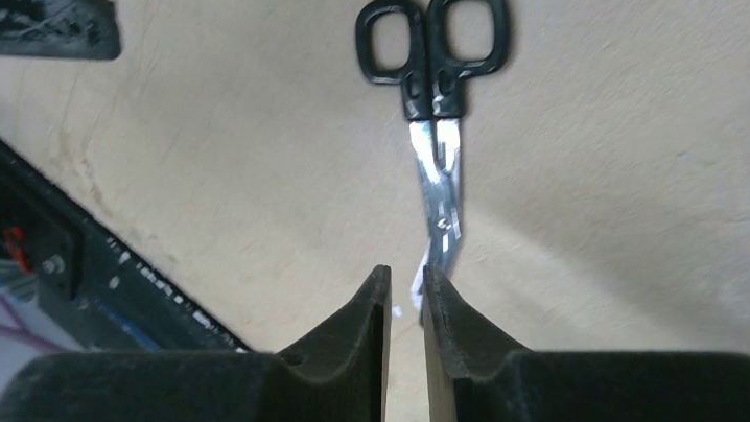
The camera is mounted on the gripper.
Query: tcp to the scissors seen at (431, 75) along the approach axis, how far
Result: The scissors seen at (431, 75): 72 millimetres.
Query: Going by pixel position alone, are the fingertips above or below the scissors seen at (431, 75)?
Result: In the photo, the fingertips are below the scissors seen at (431, 75).
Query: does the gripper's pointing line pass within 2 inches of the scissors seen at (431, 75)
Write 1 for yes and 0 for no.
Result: 1
